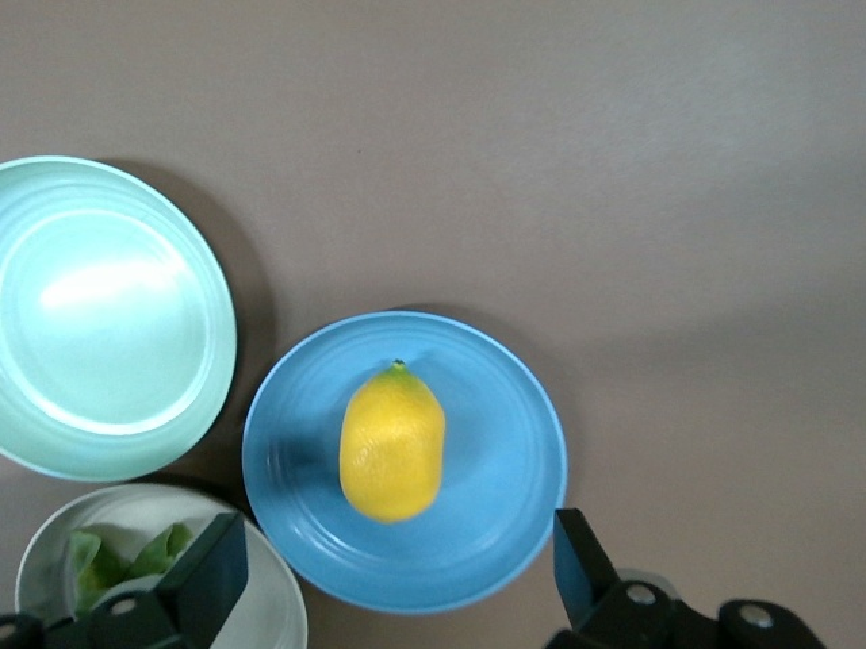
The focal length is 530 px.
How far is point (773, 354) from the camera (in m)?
0.319
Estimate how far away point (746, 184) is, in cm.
30.2
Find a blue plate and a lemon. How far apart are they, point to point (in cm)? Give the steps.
Blue plate: at (443, 560), depth ≈ 34.3 cm
Lemon: at (393, 438), depth ≈ 27.7 cm
Difference across the image ≈ 9.8 cm
Depth difference = 34.3 - 27.7 = 6.6 cm
Total distance = √(difference across the image² + depth difference²) = √(9.8² + 6.6²) = 11.8 cm
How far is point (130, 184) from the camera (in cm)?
29.4
